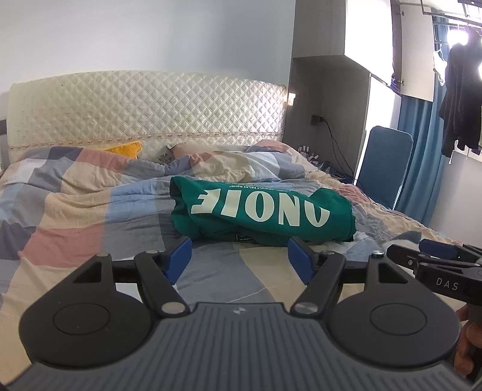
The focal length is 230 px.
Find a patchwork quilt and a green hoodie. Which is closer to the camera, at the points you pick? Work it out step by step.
Patchwork quilt: at (71, 204), depth ≈ 60.7 cm
Green hoodie: at (228, 212), depth ≈ 54.0 cm
Compare the depths: 54.0 < 60.7
Answer: green hoodie
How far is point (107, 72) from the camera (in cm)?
93.3
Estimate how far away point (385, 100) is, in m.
1.542
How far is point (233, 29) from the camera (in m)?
1.269
